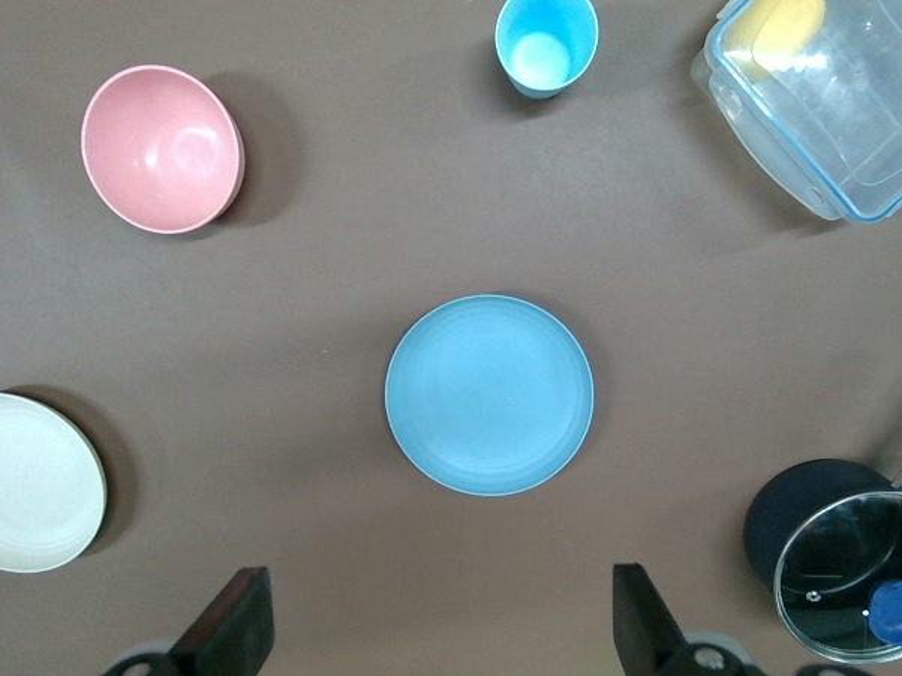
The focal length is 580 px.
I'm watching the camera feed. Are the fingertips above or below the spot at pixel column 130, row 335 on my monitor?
below

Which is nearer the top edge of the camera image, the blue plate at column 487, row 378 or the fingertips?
the blue plate at column 487, row 378

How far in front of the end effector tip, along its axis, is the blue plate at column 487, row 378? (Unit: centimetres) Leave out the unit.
40.8

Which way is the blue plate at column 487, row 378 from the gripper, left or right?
right

